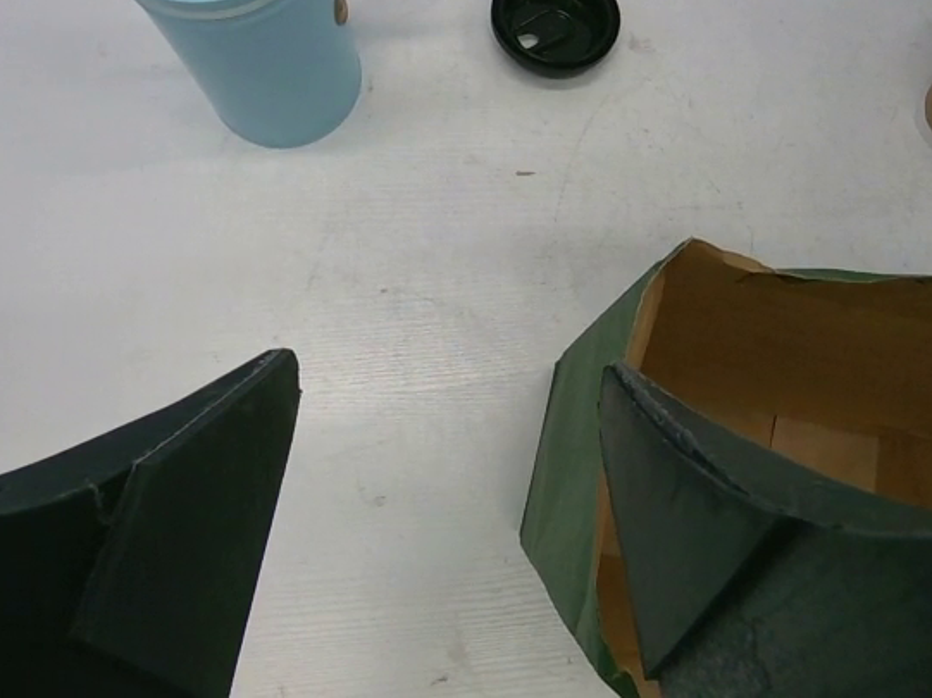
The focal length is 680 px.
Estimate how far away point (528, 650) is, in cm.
39.3
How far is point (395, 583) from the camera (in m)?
0.401
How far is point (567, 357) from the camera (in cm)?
39.3
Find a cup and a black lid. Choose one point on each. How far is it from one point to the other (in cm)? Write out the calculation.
Cup: at (267, 50), depth ≈ 36.1 cm
Black lid: at (553, 12), depth ≈ 48.3 cm
Gap across the image ≈ 18.3 cm
Depth gap = 48.3 - 36.1 = 12.2 cm
Distance = √(gap across the image² + depth gap²) = √(18.3² + 12.2²) = 22.0 cm
